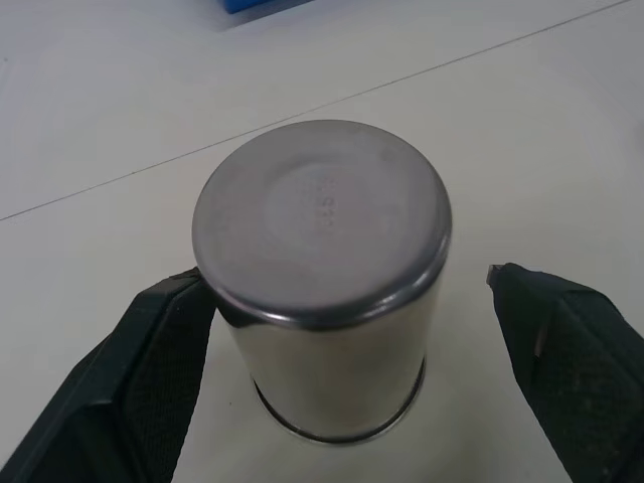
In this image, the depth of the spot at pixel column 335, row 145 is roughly 0.087 metres.
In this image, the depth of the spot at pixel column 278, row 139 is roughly 0.090 metres.
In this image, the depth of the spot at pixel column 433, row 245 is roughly 0.073 metres.
